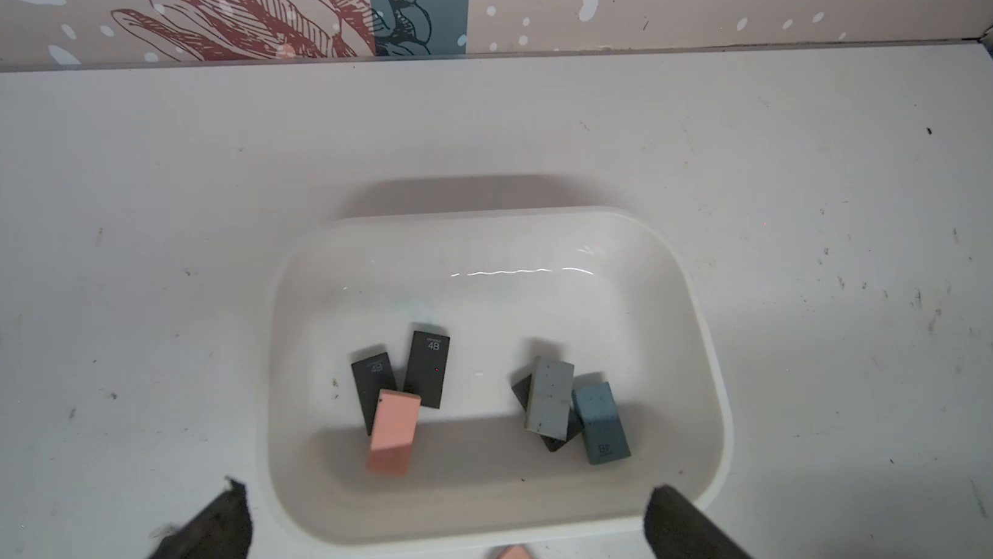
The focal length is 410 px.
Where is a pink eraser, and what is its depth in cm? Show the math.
Pixel: (396, 414)
Edge pixels: (386, 473), (401, 392)
Size in the image = sqrt((401 - 386)^2 + (473 - 392)^2) = 82 px
Real size: about 4.7 cm
Distance from the camera = focal length * real size / size in the image = 410 * 4.7 / 82 = 23.5 cm
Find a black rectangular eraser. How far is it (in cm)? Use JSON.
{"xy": [429, 346], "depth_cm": 27.4}
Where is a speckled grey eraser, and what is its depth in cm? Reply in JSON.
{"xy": [547, 414], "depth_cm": 25.4}
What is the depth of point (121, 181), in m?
0.319
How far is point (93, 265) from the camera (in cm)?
29.6
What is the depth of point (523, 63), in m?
0.378
